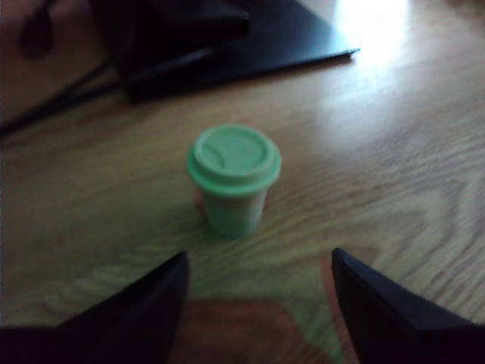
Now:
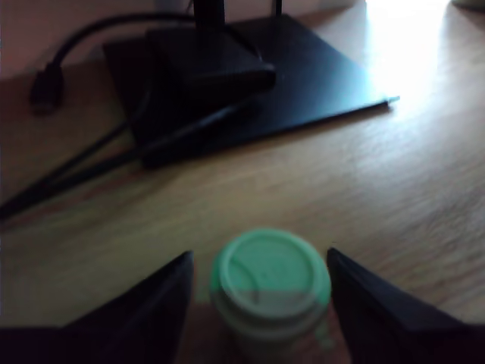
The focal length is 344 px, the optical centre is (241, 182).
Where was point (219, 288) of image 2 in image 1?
[193, 163]
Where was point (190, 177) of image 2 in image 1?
[171, 110]
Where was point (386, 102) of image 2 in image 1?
[348, 53]
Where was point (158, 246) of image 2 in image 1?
[143, 160]
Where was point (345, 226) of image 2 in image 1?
[303, 147]
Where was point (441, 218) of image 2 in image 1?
[384, 142]
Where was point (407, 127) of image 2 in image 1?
[365, 75]
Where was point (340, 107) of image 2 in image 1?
[307, 56]
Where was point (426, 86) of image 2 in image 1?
[386, 42]
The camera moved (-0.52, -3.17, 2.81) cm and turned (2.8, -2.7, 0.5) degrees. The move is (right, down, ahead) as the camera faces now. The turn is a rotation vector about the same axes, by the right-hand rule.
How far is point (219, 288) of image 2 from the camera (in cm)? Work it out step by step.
Same point in image 1: (193, 163)
Lens distortion: small
Corrected for the turn = (193, 163) rotated by (-2.8, 2.7, -0.5) degrees = (209, 180)
Parallax in y = 180 - 288 = -108 px
Pixels from centre = 180 - 182 = -2 px
Depth = (focal length * move down - pixels from centre * move ahead) / parallax = (344 * (-3.17) - (-2) * 2.81) / (-108) = (-1090.48 - (-5.62)) / (-108) = -1084.86 / (-108) = 10.0 cm
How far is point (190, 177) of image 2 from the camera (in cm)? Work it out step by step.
Same point in image 1: (171, 110)
Lens distortion: small
Corrected for the turn = (171, 110) rotated by (-2.8, 2.7, -0.5) degrees = (188, 128)
Parallax in y = 128 - 177 = -49 px
Pixels from centre = 128 - 182 = -54 px
Depth = (focal length * move down - pixels from centre * move ahead) / parallax = (344 * (-3.17) - (-54) * 2.81) / (-49) = (-1090.48 - (-151.74)) / (-49) = -938.74 / (-49) = 19.2 cm
